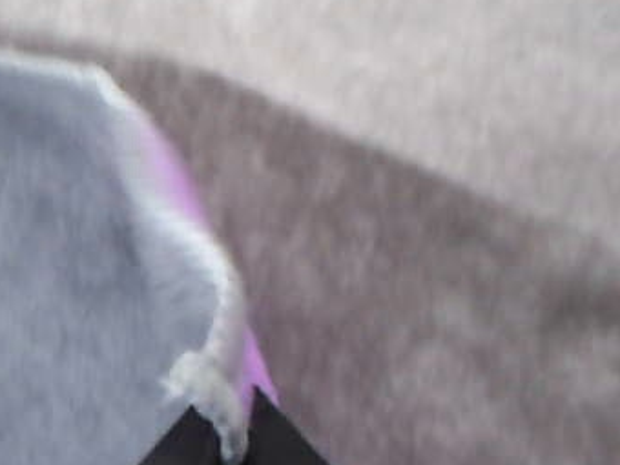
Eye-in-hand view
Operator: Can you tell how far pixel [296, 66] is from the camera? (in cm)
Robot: 17.4 cm.
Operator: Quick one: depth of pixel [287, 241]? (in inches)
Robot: 6.6 in.
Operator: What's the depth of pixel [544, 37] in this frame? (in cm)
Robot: 14.8 cm.
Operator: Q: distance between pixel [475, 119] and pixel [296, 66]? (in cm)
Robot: 4.2 cm.
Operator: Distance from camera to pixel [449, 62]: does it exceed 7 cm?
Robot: Yep.
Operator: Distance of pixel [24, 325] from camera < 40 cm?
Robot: Yep.
